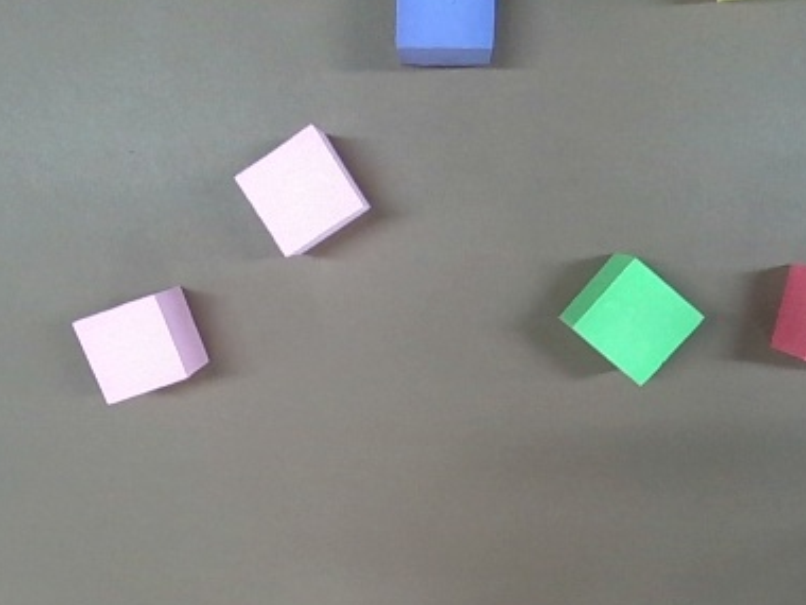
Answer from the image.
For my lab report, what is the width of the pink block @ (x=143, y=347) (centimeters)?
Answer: roughly 7.3 cm
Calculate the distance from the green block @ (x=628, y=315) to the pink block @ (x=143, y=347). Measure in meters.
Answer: About 0.321 m.
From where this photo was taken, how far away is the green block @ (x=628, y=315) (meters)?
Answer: The camera is 0.534 m from the green block @ (x=628, y=315).
